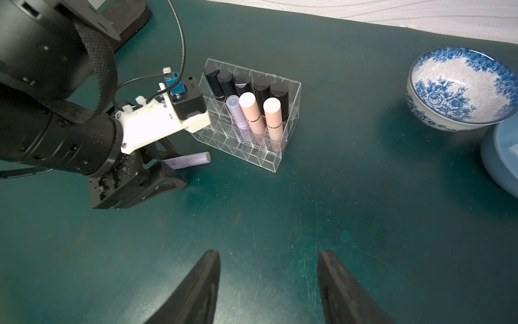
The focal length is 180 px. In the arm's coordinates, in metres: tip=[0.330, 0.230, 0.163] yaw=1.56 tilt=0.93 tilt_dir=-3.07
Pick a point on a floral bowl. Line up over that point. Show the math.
Floral bowl: at (460, 92)
Where the gripper would land: (278, 258)
Error right in the picture ≈ 0.267 m
Error up in the picture ≈ 0.201 m
Picture right, in the arm's axes = (cos(yaw), sin(yaw)) = (cos(1.56), sin(1.56)) = (0.011, 1.000)
Picture up, in the arm's axes = (-sin(yaw), cos(yaw)) = (-1.000, 0.011)
Move = error right × picture right + error up × picture up = 0.267 × (0.011, 1.000) + 0.201 × (-1.000, 0.011) = (-0.198, 0.269) m
Target = tip + move = (0.330, 0.230) + (-0.198, 0.269) = (0.132, 0.499) m
Length of the move = √((-0.198)² + 0.269²) = 0.334 m
Lined up before the move (within 0.02 m)? 0.334 ≥ 0.02, so no
